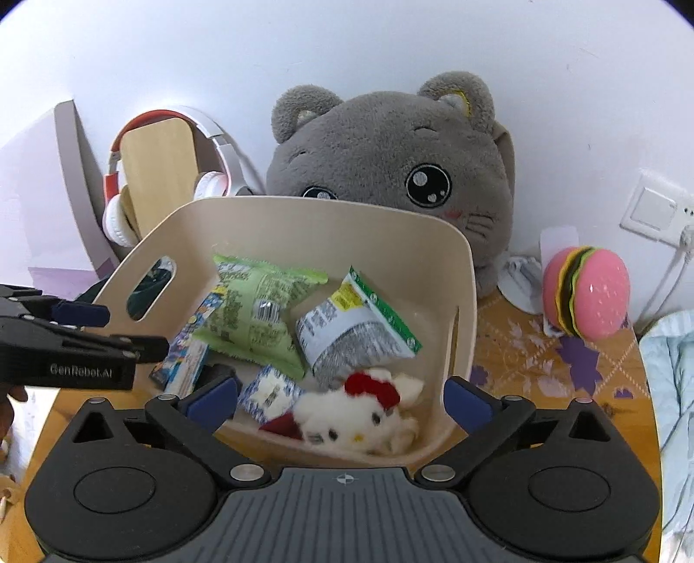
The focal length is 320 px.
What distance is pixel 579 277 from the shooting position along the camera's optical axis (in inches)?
9.34

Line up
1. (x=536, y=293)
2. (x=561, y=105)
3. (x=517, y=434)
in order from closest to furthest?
1. (x=517, y=434)
2. (x=561, y=105)
3. (x=536, y=293)

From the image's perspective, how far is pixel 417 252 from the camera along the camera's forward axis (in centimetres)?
28.3

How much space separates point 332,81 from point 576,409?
0.34 meters

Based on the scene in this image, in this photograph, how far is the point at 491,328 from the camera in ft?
1.08

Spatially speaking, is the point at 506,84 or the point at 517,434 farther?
the point at 506,84

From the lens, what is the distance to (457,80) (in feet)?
0.75

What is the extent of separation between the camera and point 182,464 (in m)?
0.06

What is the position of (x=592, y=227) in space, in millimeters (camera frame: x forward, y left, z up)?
(323, -323, 99)

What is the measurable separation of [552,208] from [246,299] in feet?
1.18

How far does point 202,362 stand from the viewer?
285mm

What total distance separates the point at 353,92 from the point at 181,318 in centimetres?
31.0

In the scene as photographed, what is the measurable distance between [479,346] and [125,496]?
329 mm

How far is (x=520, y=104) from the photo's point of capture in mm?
247

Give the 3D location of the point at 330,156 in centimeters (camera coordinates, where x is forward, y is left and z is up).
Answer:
(27.4, 1.4, 13.5)

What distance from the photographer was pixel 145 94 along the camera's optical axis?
0.29 meters

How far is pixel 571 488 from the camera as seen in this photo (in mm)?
43

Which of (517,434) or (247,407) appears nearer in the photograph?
(517,434)

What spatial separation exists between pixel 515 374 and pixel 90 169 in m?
0.68

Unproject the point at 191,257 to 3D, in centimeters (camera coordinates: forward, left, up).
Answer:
(33.8, 17.7, 5.2)

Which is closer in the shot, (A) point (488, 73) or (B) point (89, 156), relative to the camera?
(A) point (488, 73)

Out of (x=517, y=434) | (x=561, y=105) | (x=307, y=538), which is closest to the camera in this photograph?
(x=307, y=538)

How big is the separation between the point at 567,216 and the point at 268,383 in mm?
392
